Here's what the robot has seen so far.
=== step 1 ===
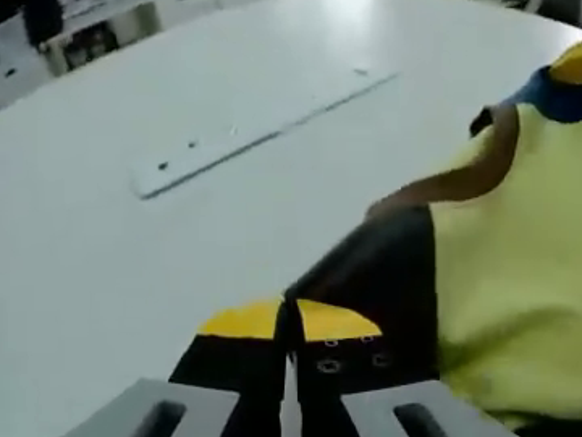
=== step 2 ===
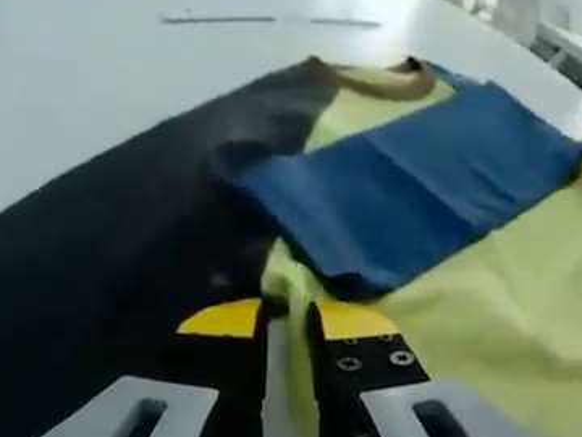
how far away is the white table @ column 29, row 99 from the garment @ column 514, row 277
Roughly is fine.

34 cm

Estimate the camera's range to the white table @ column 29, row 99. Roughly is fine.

19 cm

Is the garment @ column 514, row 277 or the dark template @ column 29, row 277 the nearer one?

the dark template

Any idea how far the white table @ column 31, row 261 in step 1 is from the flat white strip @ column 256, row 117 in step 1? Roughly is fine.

24 cm

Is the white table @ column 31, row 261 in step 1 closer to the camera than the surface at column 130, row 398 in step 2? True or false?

false

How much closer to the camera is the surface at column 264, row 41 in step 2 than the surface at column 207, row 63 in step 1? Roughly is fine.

14 cm

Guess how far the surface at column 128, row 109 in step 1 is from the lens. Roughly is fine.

38 cm

